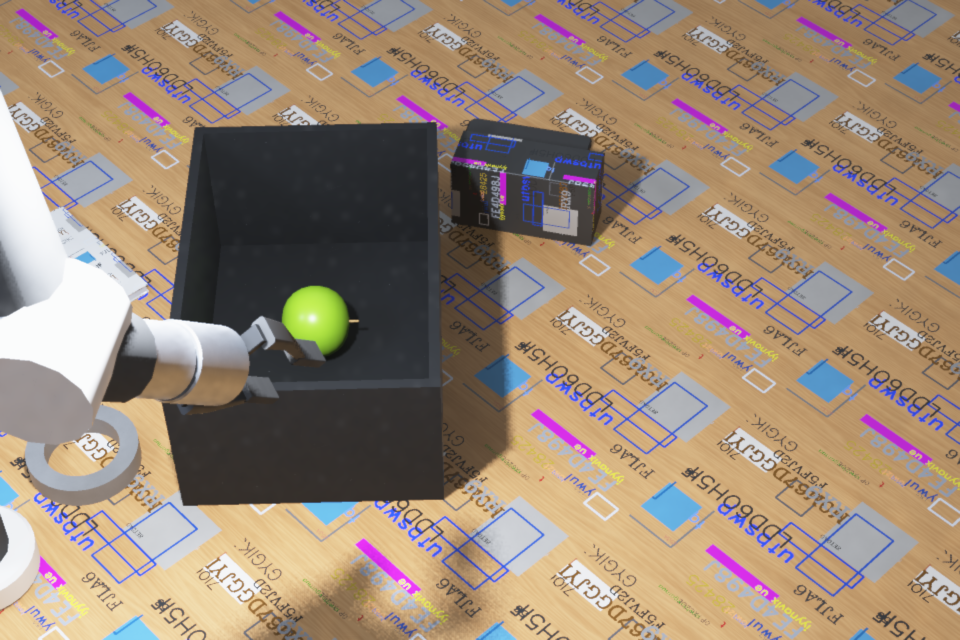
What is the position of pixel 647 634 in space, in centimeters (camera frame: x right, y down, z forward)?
(15.7, 29.4, 165.4)

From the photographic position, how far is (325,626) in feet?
5.453

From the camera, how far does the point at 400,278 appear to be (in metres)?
1.976

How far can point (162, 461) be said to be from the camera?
1.801m

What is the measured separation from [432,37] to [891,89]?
584mm

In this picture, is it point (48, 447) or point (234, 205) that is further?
point (234, 205)

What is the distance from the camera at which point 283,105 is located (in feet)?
7.187

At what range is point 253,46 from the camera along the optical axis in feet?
7.456

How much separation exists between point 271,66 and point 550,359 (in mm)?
608

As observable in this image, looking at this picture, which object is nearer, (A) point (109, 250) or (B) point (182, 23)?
(A) point (109, 250)

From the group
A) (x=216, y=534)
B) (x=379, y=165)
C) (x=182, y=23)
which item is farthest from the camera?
(x=182, y=23)

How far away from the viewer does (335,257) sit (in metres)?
2.000

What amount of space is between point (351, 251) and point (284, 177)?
12.3cm

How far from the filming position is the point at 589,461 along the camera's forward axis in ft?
5.897

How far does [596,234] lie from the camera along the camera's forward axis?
2.028 meters

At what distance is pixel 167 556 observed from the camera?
171.9 centimetres

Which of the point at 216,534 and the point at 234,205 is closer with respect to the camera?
the point at 216,534

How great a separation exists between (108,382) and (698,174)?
1.068m

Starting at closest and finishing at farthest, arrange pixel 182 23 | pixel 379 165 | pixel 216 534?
pixel 216 534 → pixel 379 165 → pixel 182 23

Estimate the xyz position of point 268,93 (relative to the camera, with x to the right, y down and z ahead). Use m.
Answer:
(-0.264, -0.282, 2.207)

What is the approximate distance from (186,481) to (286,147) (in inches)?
15.56

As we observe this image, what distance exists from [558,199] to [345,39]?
463 mm

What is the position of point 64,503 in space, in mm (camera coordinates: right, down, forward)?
(-414, 183, 1762)
